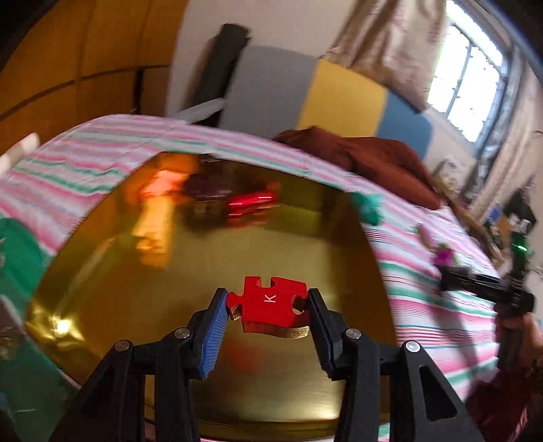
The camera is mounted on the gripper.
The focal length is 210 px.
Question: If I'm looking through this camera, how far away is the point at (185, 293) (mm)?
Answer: Roughly 164 mm.

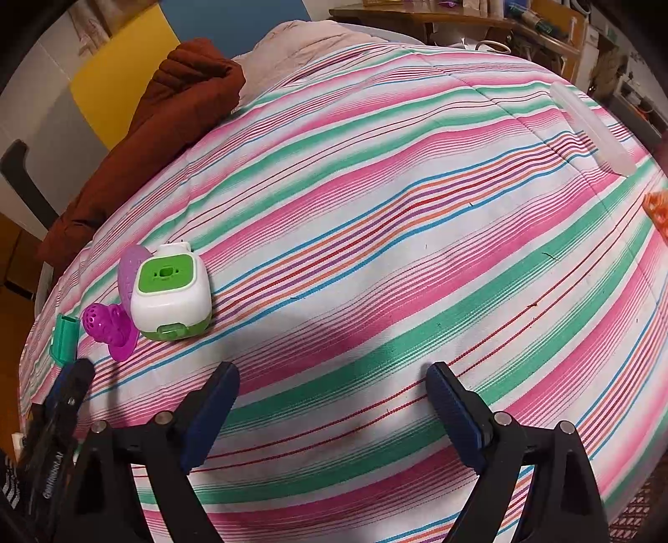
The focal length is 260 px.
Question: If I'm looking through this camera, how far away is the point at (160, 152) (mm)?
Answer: Roughly 221 mm.

